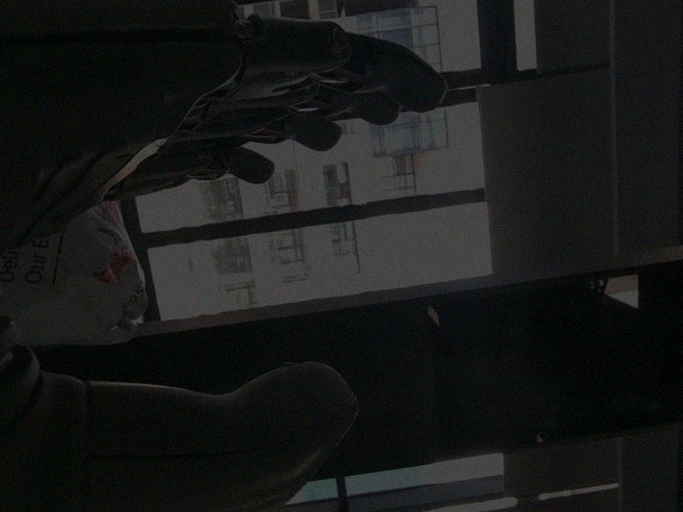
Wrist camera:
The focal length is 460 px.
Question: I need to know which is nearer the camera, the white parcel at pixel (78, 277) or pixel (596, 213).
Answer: The white parcel at pixel (78, 277)

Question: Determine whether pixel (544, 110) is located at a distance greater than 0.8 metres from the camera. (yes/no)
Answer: Yes

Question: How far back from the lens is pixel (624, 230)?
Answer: 1.99 metres

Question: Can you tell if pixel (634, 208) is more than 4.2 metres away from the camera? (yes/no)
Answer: No

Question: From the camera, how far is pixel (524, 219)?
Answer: 2.01 metres

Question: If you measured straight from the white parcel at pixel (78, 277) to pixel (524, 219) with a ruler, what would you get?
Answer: 2.03 metres

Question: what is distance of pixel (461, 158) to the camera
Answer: 2.17 metres

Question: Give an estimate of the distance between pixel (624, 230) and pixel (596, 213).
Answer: 0.13 metres

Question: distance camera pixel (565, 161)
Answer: 2.01 metres

